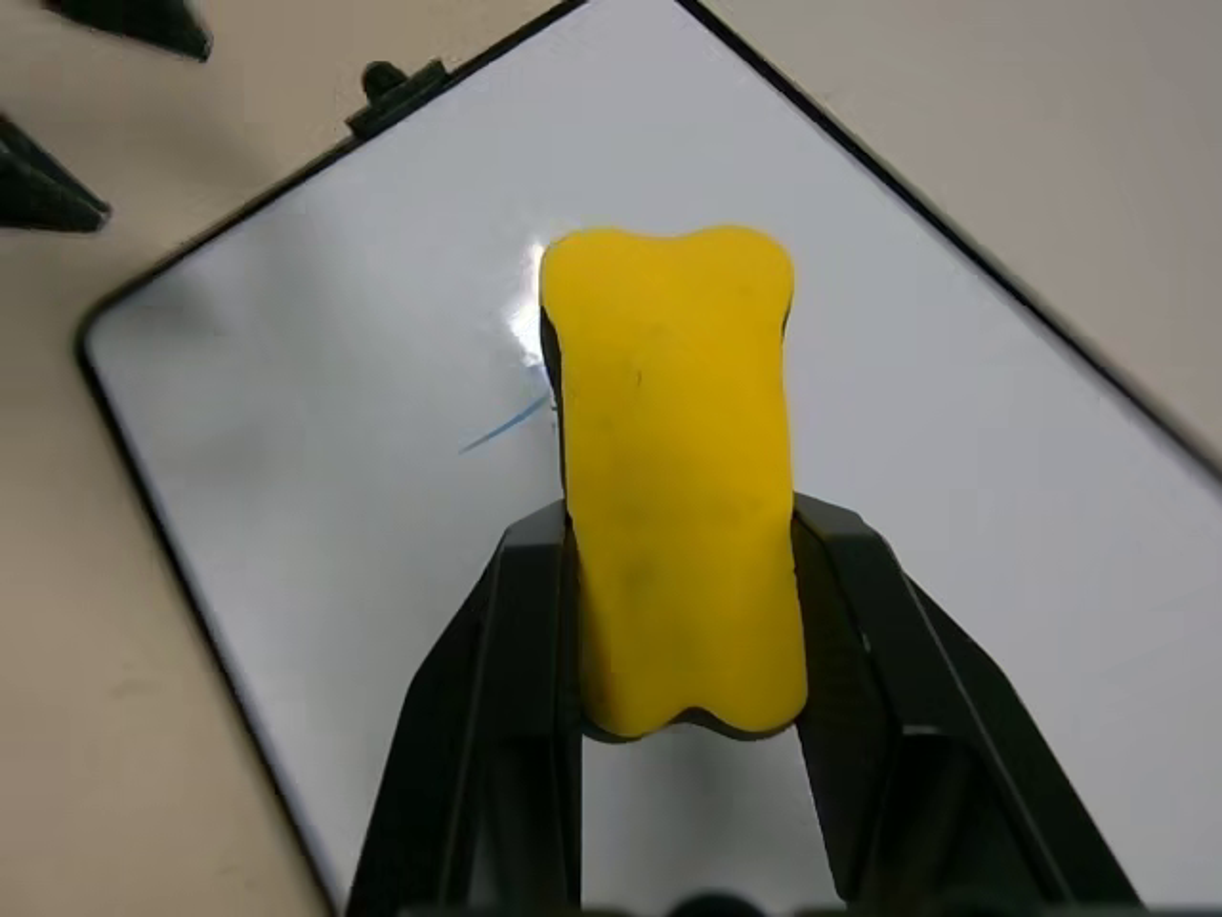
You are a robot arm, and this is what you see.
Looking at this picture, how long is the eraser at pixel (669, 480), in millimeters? Somewhere around 60mm.
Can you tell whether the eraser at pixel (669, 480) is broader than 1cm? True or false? True
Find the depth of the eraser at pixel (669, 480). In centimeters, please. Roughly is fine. Its depth is about 9cm.
